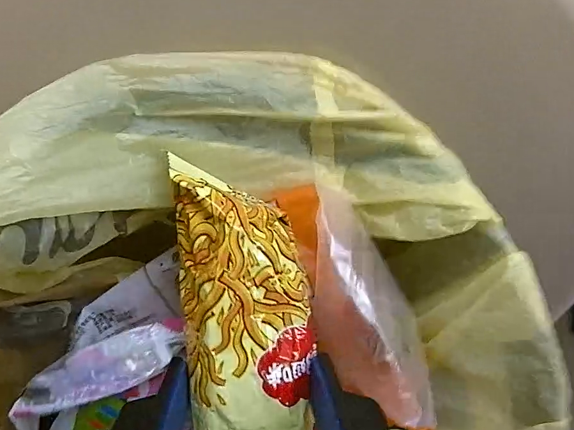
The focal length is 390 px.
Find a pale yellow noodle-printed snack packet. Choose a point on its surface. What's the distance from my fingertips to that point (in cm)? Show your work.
Where the fingertips would meet: at (247, 376), depth: about 13.1 cm
Pale yellow noodle-printed snack packet: at (242, 277), depth: about 10.6 cm
Forward = object depth - fingertip depth = 10.6 - 13.1 = -2.5 cm
Right of the fingertips: about -0.1 cm
Down from the fingertips: about -3.4 cm
Total distance = sqrt(forward^2 + right^2 + down^2) = sqrt((-2.5)^2 + (-0.1)^2 + (-3.4)^2) = 4.2 cm
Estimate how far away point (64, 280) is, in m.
0.107
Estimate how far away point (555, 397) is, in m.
0.102
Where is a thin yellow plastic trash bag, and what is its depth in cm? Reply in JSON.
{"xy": [58, 190], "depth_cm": 9.6}
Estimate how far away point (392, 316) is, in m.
0.124
